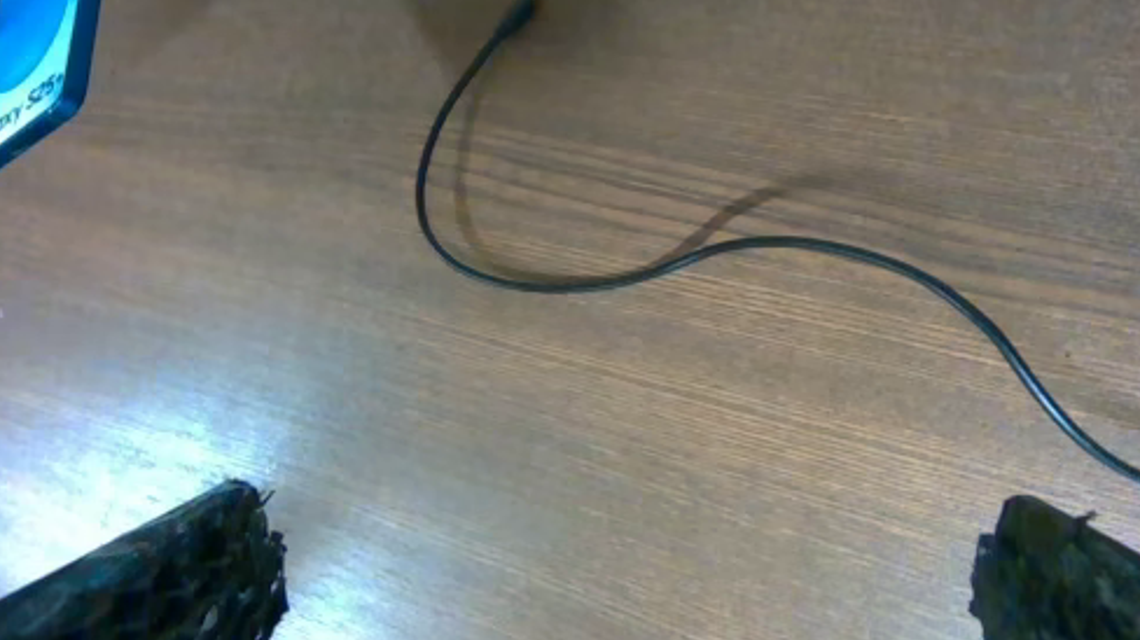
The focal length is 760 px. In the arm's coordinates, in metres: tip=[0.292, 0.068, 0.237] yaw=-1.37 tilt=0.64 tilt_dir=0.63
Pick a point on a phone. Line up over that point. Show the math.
Phone: at (43, 38)
Going straight down, the gripper lands at: (804, 411)
Offset right in the picture ≈ -0.281 m
Offset up in the picture ≈ 0.145 m
Picture right, in the arm's axes = (cos(yaw), sin(yaw)) = (cos(-1.37), sin(-1.37)) = (0.199, -0.980)
Picture up, in the arm's axes = (-sin(yaw), cos(yaw)) = (0.980, 0.199)
Move = offset right · picture right + offset up · picture up = -0.281 · (0.199, -0.980) + 0.145 · (0.980, 0.199) = (0.086, 0.304) m
New position = tip + move = (0.292, 0.068) + (0.086, 0.304) = (0.378, 0.372) m
Distance to move = √(0.086² + 0.304²) = 0.316 m
Already lined up (within 0.02 m)? 0.316 ≥ 0.02, so no
